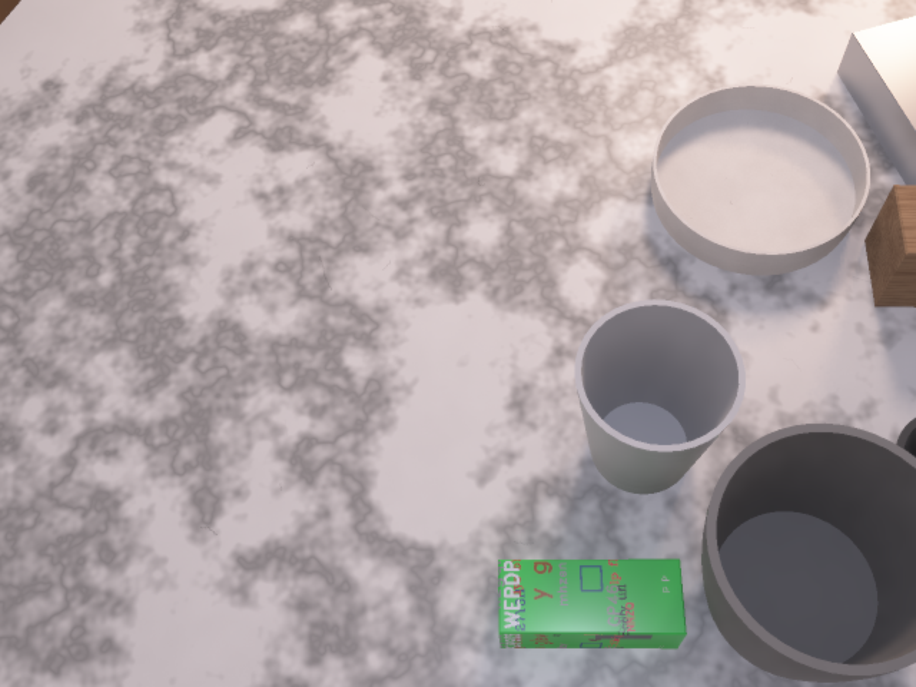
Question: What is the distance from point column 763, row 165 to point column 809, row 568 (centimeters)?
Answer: 24.4 centimeters

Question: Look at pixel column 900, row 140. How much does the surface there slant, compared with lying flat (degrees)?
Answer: 90 degrees

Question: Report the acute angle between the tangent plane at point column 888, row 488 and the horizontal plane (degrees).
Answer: 83 degrees

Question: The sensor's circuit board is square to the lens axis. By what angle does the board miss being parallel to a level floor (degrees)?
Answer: 28 degrees

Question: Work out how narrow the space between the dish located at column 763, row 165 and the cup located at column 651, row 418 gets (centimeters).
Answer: 8.9 centimeters

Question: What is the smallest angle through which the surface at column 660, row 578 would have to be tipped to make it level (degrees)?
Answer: 0 degrees

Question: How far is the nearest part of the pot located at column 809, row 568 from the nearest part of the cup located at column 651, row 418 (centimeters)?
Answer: 1.1 centimeters

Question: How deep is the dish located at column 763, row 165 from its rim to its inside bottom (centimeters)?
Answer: 2.0 centimeters

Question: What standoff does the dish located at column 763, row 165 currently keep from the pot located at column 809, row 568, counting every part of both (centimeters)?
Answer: 12.9 centimeters

